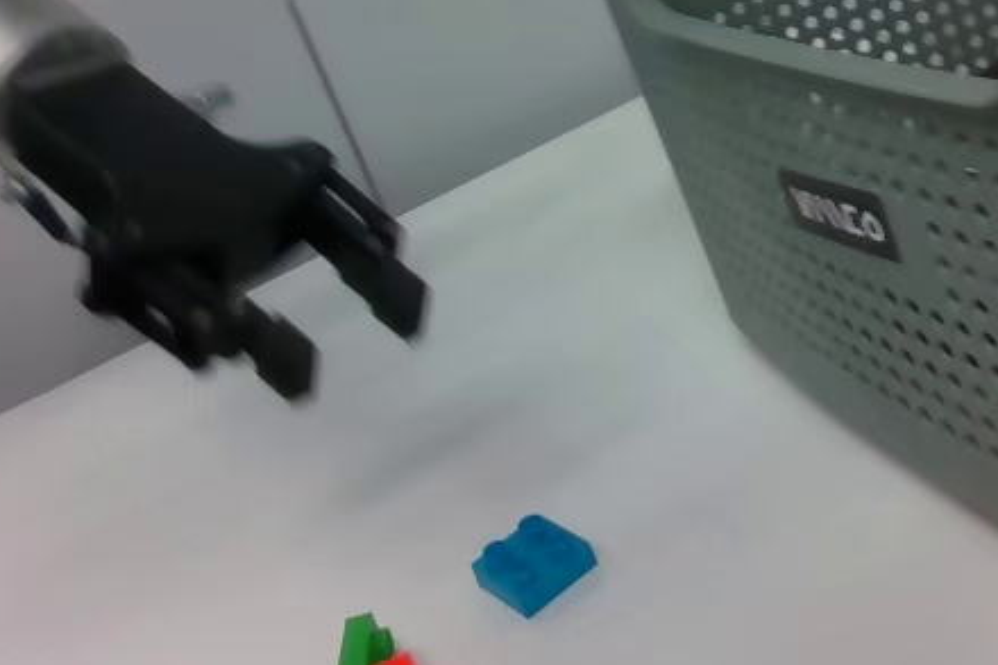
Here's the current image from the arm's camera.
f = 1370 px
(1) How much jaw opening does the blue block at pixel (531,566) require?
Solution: I'd say 0.033 m.
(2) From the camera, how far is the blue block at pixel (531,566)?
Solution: Close to 0.477 m.
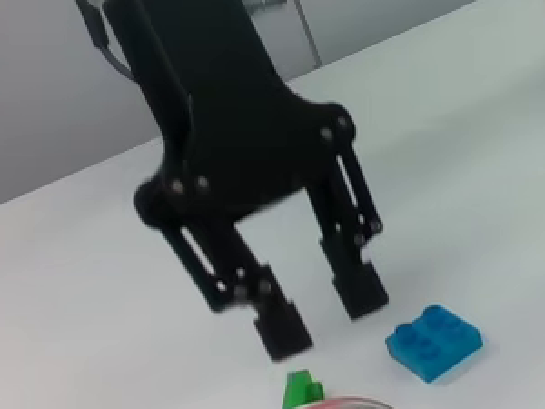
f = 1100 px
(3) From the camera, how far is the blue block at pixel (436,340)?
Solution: Close to 0.497 m.
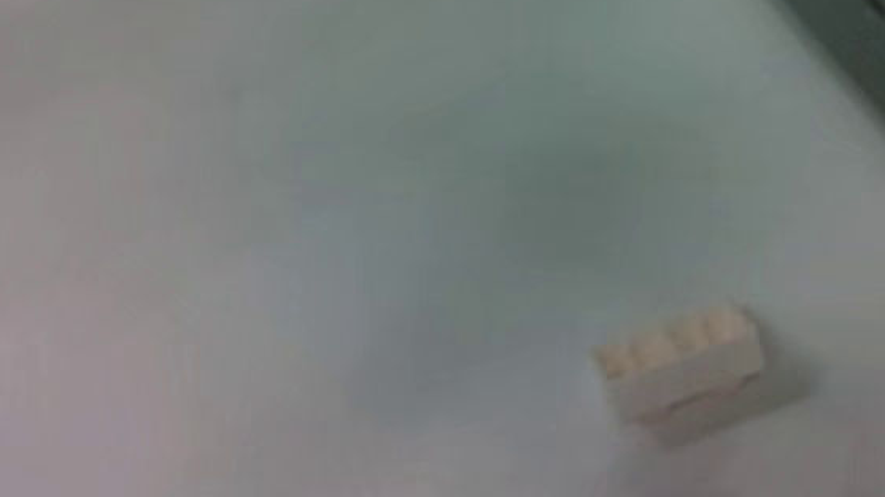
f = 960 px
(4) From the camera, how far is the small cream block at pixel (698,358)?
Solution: Close to 0.195 m.
